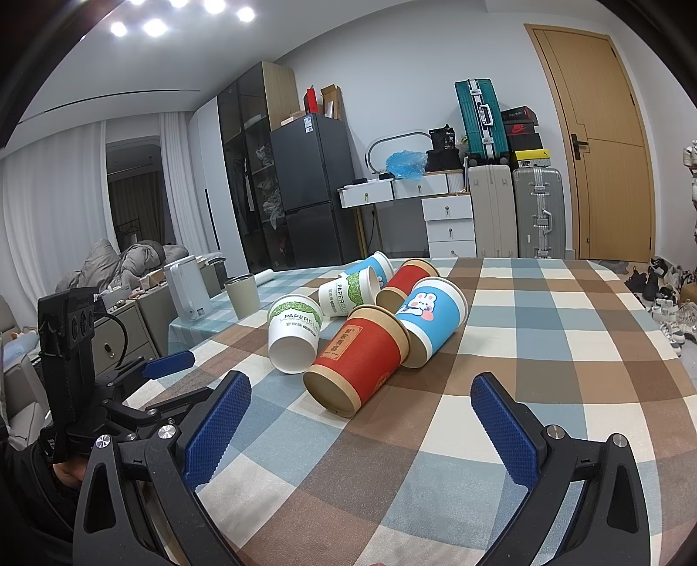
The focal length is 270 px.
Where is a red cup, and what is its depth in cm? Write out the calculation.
Location: (371, 345)
Endpoints: (322, 404), (394, 316)
Size in the image = √((394 − 322)² + (404 − 316)²) = 114 px
Actual size ≈ 10.3 cm
Distance from the camera = focal length × actual size / size in the image = 270 × 10.3 / 114 = 24.4 cm
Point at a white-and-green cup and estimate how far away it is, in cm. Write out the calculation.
Location: (294, 317)
Endpoints: (268, 334), (319, 334)
Size in the image = 319 − 268 = 51 px
Actual size ≈ 5.9 cm
Distance from the camera = focal length × actual size / size in the image = 270 × 5.9 / 51 = 31.2 cm
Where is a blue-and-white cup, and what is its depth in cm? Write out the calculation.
Location: (431, 313)
Endpoints: (404, 302), (446, 340)
Size in the image = √((446 − 404)² + (340 − 302)²) = 57 px
Actual size ≈ 6.0 cm
Distance from the camera = focal length × actual size / size in the image = 270 × 6.0 / 57 = 28.4 cm
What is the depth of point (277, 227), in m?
2.612
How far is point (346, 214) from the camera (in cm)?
226.9
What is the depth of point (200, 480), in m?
0.056
